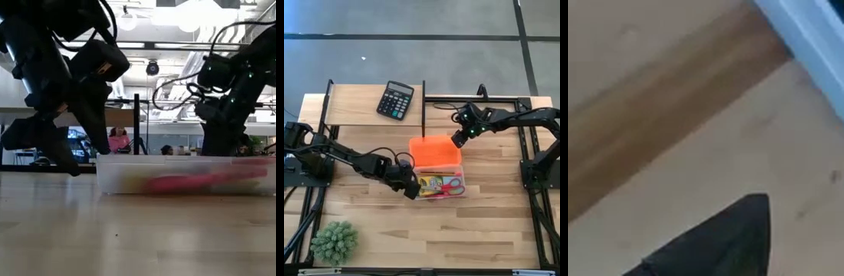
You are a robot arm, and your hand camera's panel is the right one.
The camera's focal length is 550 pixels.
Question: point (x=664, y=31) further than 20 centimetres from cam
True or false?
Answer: false

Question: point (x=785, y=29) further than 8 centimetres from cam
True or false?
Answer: true

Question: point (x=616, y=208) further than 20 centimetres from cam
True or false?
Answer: false

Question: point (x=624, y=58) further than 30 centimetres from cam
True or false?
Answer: false

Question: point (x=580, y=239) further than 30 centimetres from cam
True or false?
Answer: false

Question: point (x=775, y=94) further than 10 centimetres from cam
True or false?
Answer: true

